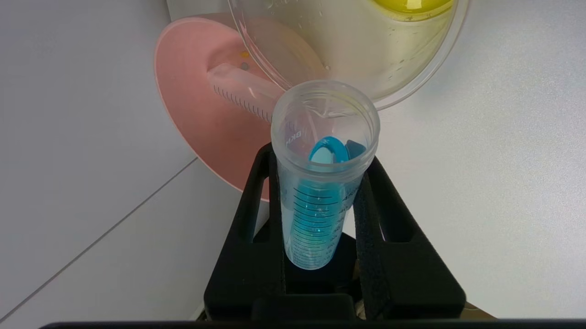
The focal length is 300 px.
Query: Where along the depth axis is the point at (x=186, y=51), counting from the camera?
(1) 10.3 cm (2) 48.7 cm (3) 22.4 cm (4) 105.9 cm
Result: (3)
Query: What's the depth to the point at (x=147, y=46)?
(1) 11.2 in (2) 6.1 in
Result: (1)
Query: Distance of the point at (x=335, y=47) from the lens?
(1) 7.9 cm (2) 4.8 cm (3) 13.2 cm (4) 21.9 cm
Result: (4)
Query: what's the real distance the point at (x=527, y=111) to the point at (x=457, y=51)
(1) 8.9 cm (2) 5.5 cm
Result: (2)
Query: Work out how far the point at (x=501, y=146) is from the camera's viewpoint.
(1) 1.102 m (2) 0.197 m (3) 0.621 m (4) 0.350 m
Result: (2)
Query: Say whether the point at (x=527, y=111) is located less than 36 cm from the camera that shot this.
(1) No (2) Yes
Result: (2)
